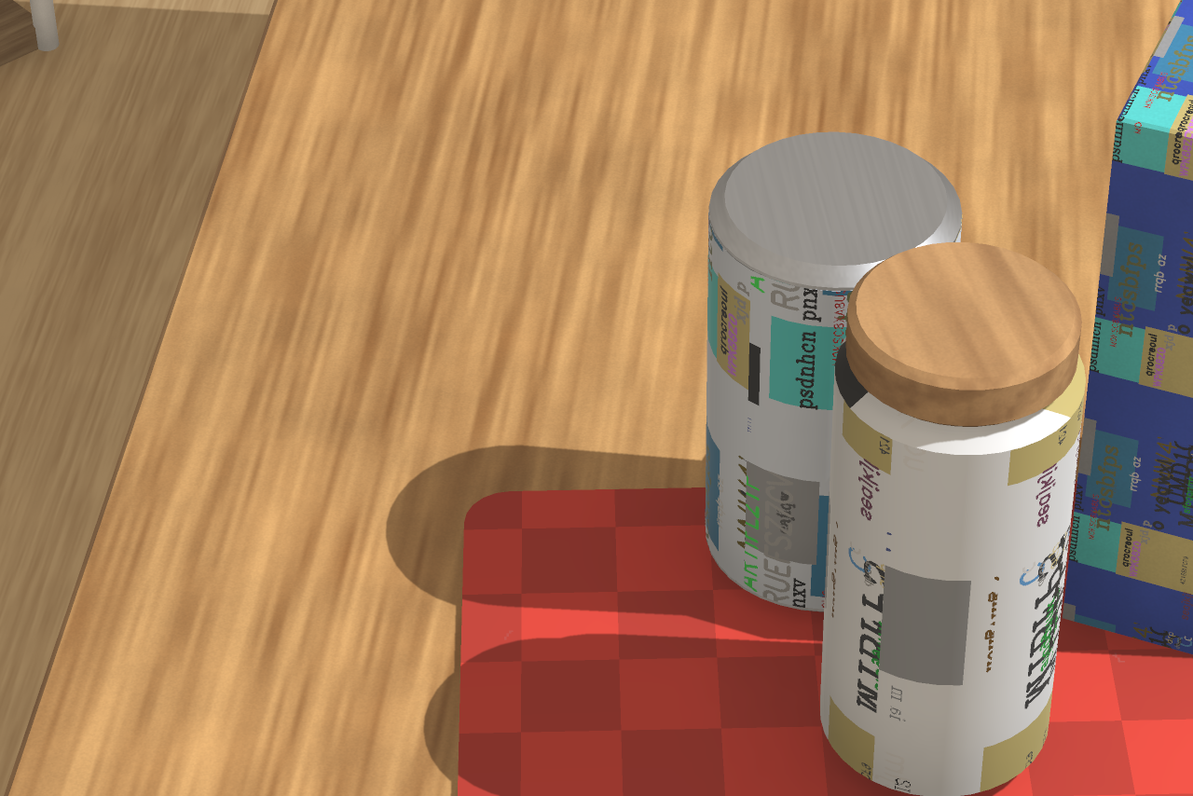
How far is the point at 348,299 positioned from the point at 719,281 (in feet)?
0.658

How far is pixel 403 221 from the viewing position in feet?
3.482

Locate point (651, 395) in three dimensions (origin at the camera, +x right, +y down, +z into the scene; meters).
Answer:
(0.016, -0.001, 0.994)

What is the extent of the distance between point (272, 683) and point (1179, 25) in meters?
0.300

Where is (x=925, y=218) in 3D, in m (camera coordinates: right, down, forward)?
(0.085, -0.046, 0.854)

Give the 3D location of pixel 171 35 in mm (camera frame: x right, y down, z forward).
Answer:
(-300, -256, 2335)

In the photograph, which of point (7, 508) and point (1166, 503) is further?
point (7, 508)

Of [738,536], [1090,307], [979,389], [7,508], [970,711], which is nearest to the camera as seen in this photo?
[979,389]

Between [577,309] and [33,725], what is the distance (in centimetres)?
22.9

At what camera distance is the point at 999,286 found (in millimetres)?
797

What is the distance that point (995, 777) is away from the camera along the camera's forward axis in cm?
85.7

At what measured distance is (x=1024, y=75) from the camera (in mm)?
1119

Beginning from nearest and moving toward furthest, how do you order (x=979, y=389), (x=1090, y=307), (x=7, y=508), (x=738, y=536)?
1. (x=979, y=389)
2. (x=738, y=536)
3. (x=1090, y=307)
4. (x=7, y=508)

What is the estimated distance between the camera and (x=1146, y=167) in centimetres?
81.0

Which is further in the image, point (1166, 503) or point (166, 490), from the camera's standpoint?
point (166, 490)

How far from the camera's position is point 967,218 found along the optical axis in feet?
3.473

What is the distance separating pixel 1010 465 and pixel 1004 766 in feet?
0.350

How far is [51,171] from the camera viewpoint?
2.214 metres

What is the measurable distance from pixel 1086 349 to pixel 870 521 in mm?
222

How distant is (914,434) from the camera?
78.3 centimetres

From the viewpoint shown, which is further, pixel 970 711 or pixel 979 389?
pixel 970 711

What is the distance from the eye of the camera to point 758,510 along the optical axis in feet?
2.942

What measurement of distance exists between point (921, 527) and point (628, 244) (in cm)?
27.4
